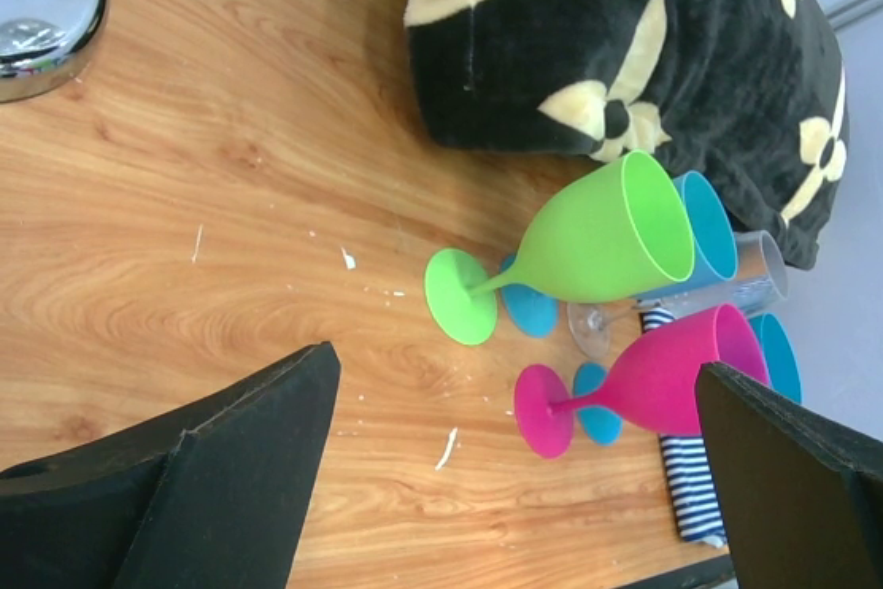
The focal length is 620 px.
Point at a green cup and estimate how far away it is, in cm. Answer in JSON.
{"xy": [612, 238], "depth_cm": 34.2}
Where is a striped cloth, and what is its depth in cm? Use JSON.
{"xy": [690, 478], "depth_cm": 62.5}
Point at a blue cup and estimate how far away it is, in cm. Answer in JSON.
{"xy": [710, 224], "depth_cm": 46.5}
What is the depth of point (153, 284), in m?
0.294
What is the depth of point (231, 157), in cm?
34.6
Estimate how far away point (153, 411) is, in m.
0.277
